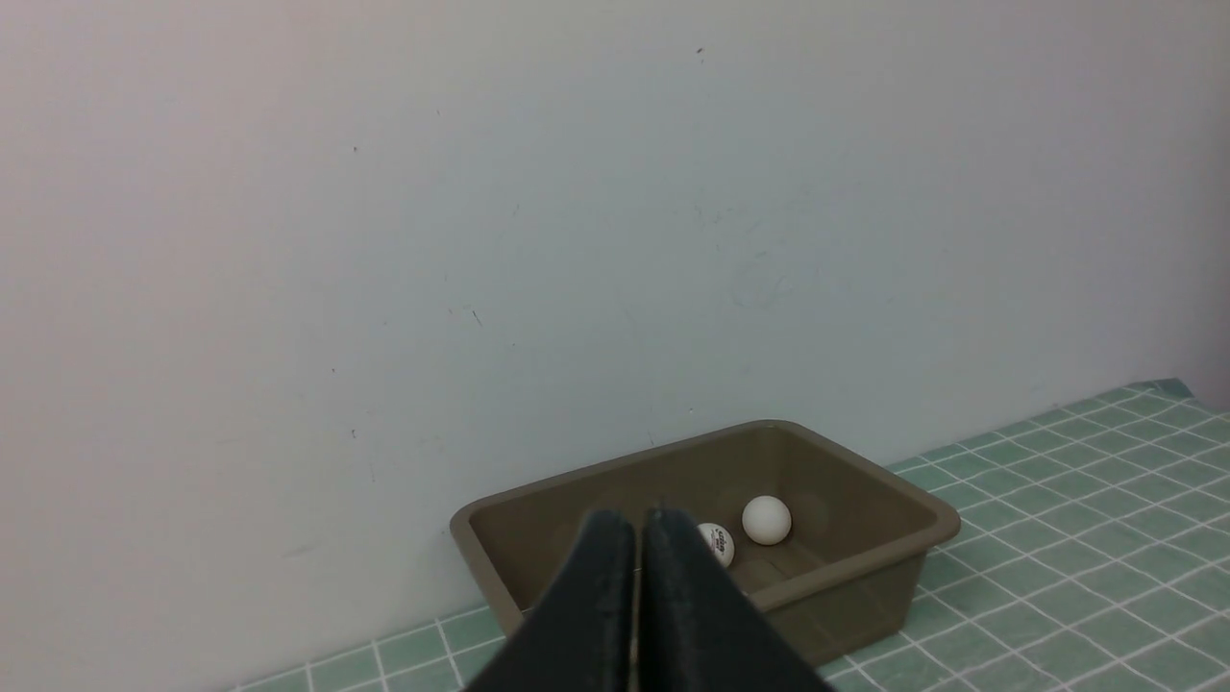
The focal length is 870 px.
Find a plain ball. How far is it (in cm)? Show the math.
Position in the image: (766, 515)
Endpoints: (745, 506), (787, 534)
Span in the image = √((787 - 745)² + (534 - 506)²) = 50 px
True span ≈ 4.0 cm
Distance from the camera = focal length × true span / span in the image = 870 × 4.0 / 50 = 69.6 cm
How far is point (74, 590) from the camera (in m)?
0.576
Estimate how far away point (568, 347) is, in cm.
68.0
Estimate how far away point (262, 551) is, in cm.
62.1
